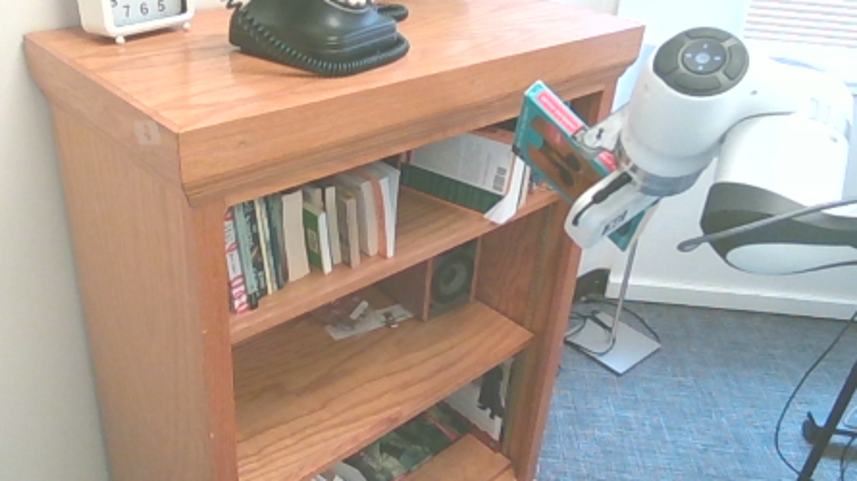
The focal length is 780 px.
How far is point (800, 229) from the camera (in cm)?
57.9
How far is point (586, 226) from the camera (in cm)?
77.9
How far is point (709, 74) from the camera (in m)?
0.606
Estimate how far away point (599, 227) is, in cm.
77.3
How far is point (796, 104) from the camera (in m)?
0.614
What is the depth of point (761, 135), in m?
0.620
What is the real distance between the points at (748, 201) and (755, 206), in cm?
0.8
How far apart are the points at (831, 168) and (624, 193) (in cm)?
19.3
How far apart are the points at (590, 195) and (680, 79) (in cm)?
18.2
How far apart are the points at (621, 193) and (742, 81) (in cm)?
18.7
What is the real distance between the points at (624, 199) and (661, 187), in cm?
3.8
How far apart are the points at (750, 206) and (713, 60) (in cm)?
11.8
